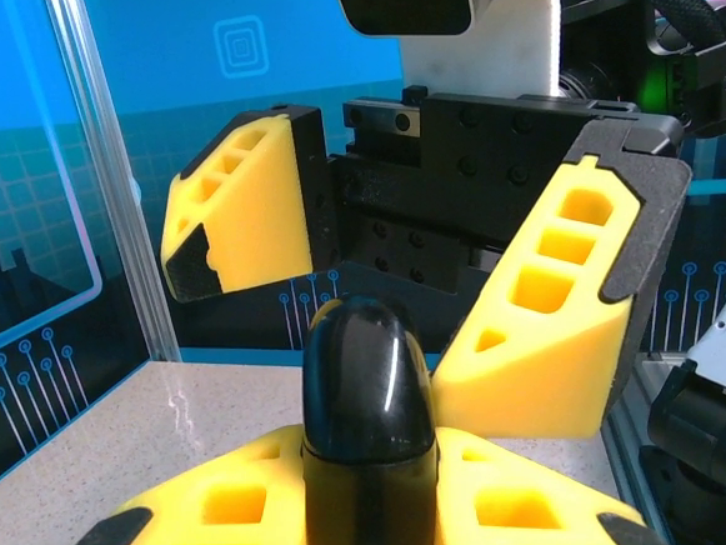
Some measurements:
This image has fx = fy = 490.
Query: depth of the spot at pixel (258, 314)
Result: Roughly 0.838 m from the viewpoint.
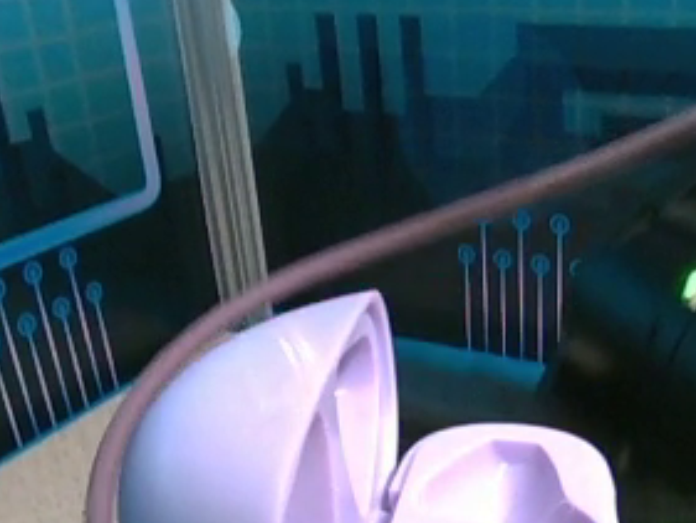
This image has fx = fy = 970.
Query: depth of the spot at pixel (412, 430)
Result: Roughly 0.183 m from the viewpoint.
